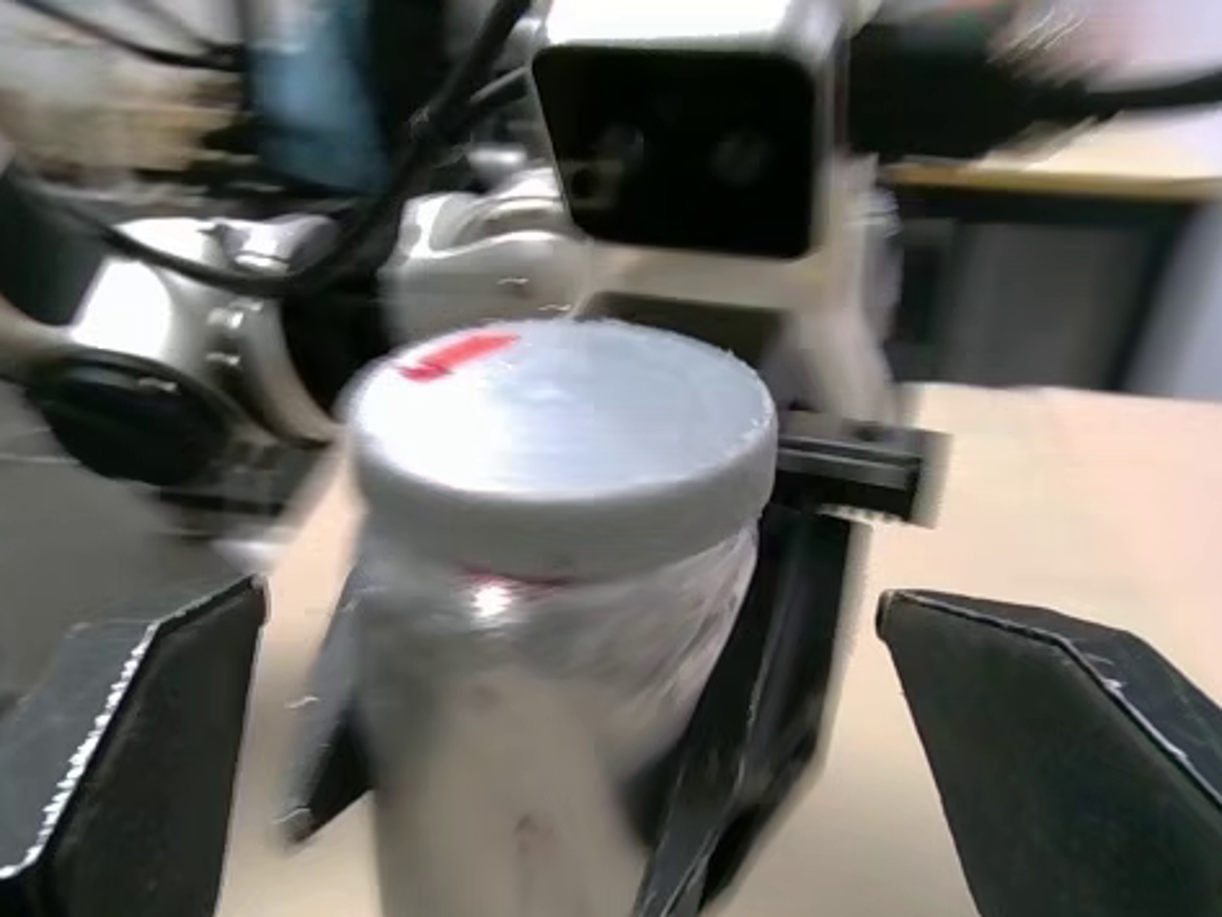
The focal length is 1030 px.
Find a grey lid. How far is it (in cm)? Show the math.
Pixel: (538, 448)
Edges: (352, 450), (773, 450)
Apparent size = 773 − 352 = 421 px
Real size ≈ 4.2 cm
Depth = focal length × real size / apparent size = 1030 × 4.2 / 421 = 10.3 cm
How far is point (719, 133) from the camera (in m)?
0.14
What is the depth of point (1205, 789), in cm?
6.3
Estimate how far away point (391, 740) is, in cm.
10.9
